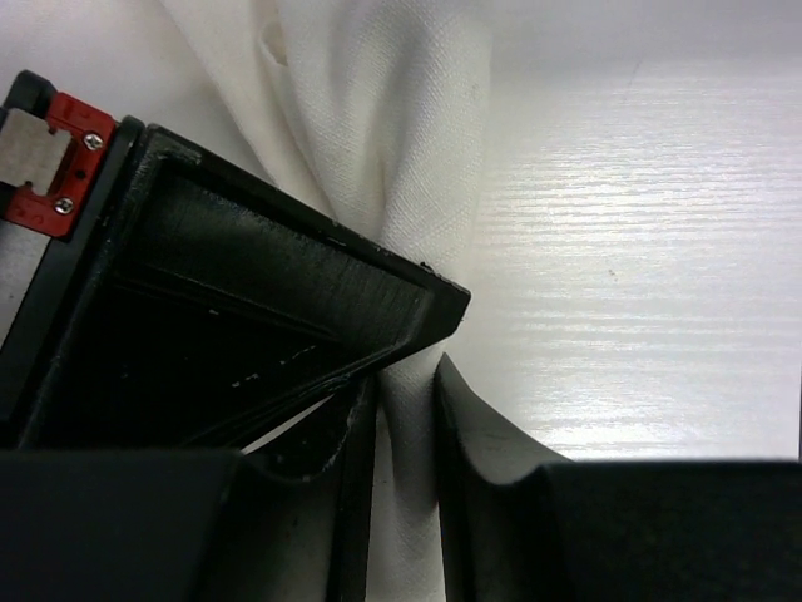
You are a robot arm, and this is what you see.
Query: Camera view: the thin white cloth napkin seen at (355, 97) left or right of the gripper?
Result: Left
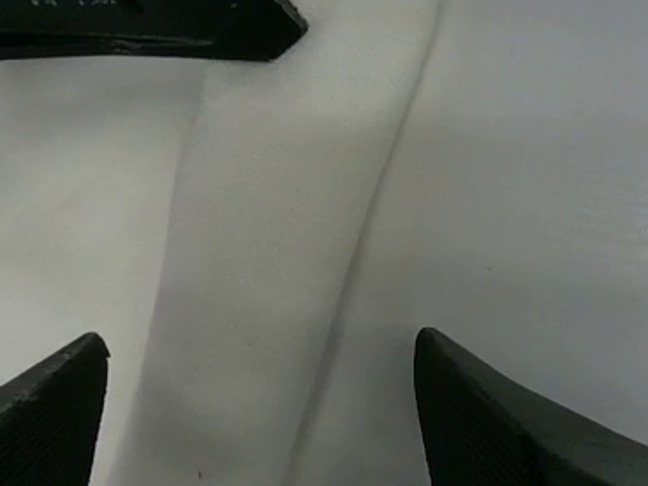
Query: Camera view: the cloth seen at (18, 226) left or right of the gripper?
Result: Left
